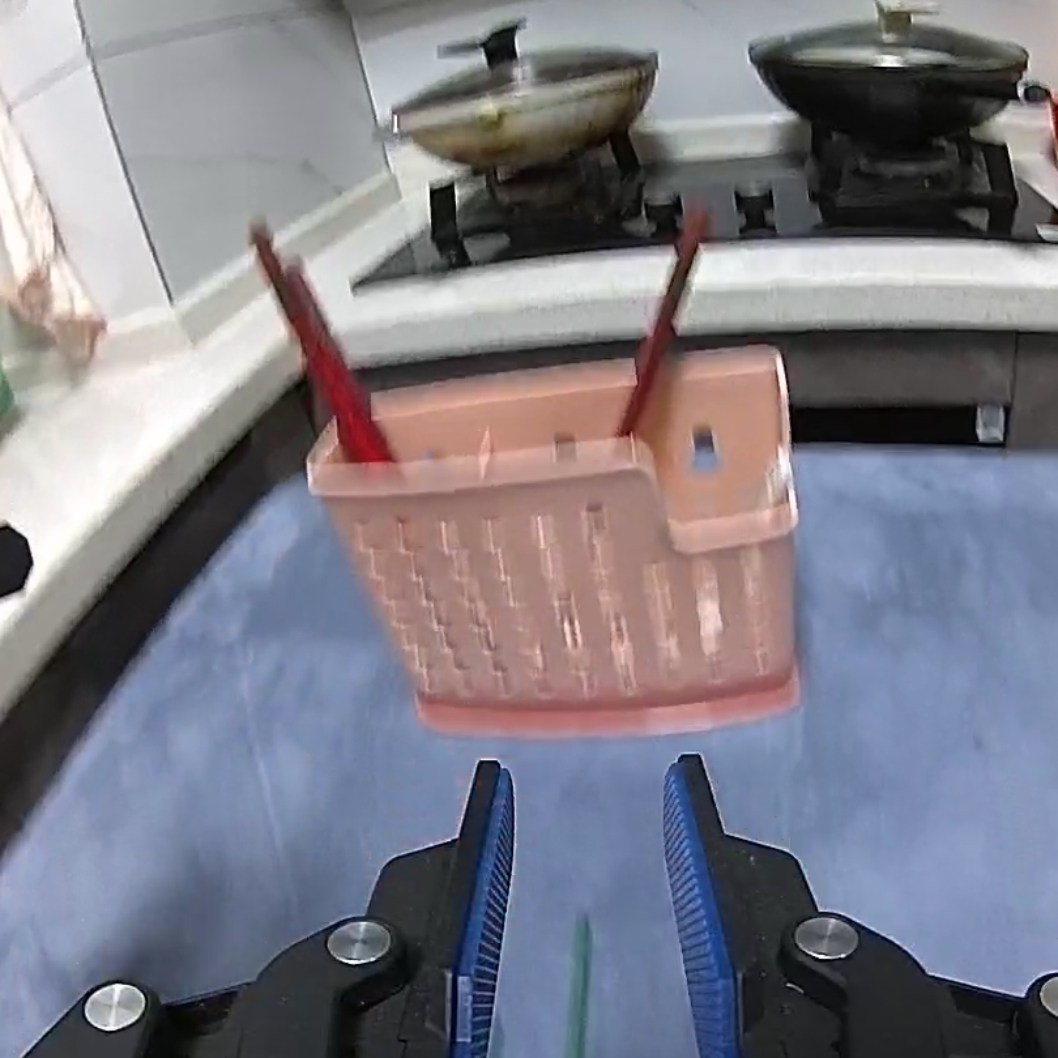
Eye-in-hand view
Can you estimate how wide the pink perforated utensil holder actually is?
Answer:
6.9 inches
What's the depth of the bright red chopstick at (344, 391) in this frame?
Answer:
13.0 inches
